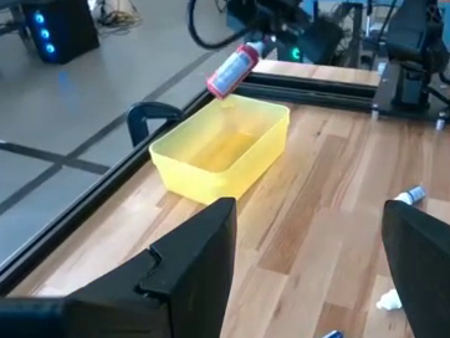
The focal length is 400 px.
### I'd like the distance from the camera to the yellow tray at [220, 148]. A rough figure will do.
65 centimeters

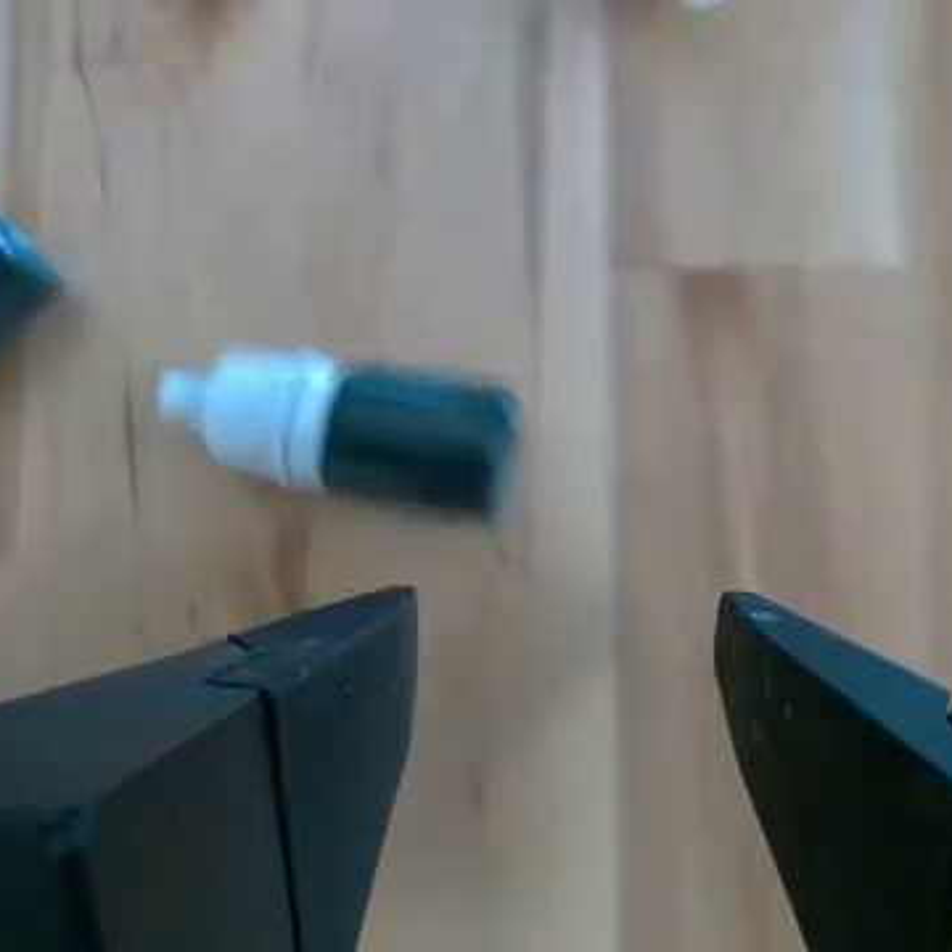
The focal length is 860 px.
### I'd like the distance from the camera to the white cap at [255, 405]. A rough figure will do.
12 centimeters

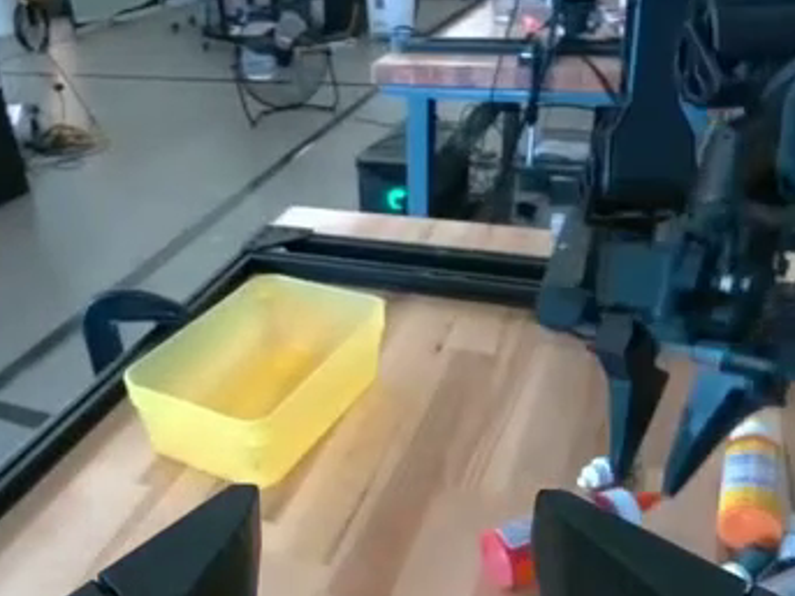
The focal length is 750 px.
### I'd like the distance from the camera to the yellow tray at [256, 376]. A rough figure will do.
65 centimeters

